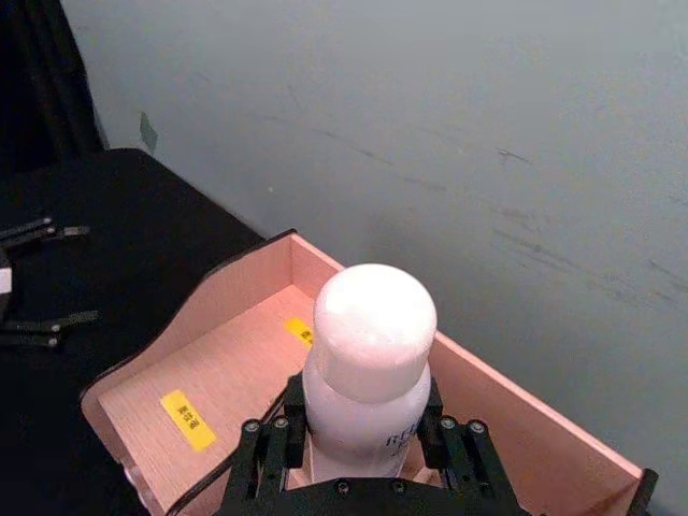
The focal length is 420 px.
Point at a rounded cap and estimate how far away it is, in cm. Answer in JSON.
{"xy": [376, 314], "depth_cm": 10.9}
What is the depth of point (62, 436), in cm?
34.6
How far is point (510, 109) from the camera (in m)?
0.27
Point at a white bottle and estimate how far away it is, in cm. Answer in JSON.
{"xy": [367, 371], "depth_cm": 10.7}
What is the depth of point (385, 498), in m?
0.10
